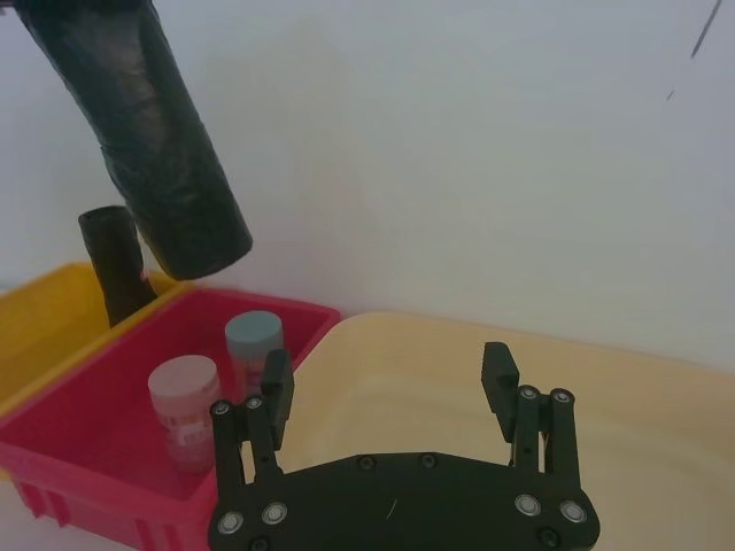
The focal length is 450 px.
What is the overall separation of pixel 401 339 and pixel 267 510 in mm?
327

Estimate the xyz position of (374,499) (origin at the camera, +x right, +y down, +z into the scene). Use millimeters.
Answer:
(1, 53, 107)

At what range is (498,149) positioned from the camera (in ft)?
1.143

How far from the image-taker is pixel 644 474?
1.136ft

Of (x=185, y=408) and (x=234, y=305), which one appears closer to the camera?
(x=185, y=408)

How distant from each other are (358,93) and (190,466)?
32.6 cm

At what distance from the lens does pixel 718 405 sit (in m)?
0.351

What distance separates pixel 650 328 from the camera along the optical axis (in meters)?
0.366

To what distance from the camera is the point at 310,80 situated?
37.7 centimetres

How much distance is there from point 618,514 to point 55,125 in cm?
63.6

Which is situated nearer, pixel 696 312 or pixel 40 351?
pixel 696 312

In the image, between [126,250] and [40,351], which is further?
[40,351]

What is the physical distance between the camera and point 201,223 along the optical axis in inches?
8.62

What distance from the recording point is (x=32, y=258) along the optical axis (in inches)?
23.38

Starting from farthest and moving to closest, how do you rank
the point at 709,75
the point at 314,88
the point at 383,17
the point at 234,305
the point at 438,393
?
1. the point at 234,305
2. the point at 438,393
3. the point at 314,88
4. the point at 383,17
5. the point at 709,75

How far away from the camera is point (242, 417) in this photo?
0.147 meters

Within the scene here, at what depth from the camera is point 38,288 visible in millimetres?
506

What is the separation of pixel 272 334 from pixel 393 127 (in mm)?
200

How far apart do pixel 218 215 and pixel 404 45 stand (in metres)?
0.210

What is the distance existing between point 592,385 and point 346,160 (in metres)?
0.288

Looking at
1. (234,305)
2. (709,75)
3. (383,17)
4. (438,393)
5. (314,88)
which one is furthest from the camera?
(234,305)

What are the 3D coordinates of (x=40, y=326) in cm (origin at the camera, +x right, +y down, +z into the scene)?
(-37.4, 5.9, 50.8)

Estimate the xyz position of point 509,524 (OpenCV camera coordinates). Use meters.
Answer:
(0.031, 0.056, 0.100)
